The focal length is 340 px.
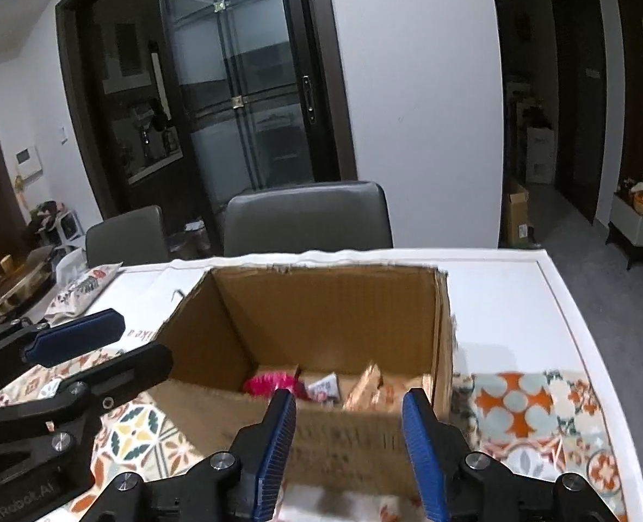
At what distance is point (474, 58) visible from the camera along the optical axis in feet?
3.215

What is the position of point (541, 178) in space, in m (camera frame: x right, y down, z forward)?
(2.178, -0.918, 2.809)

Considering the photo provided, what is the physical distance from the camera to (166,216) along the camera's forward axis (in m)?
2.304

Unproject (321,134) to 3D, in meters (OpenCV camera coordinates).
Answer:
(-0.008, -0.545, 1.373)

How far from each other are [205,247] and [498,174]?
6.593ft

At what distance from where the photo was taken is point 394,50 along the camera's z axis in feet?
3.427

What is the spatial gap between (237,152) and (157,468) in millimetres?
1457

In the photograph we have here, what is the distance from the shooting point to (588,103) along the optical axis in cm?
184.7

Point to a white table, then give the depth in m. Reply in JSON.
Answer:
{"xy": [507, 281], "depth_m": 0.476}

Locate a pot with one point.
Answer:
(18, 281)

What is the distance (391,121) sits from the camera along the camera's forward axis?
3.916 ft

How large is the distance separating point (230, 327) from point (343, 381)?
142mm

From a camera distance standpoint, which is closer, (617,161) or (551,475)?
(551,475)

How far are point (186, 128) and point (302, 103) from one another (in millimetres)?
613

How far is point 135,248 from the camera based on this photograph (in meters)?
0.891

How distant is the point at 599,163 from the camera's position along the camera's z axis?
182.8 cm

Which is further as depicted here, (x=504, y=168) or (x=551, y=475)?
(x=504, y=168)

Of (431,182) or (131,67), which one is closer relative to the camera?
(431,182)

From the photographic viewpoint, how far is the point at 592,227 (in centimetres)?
198.4
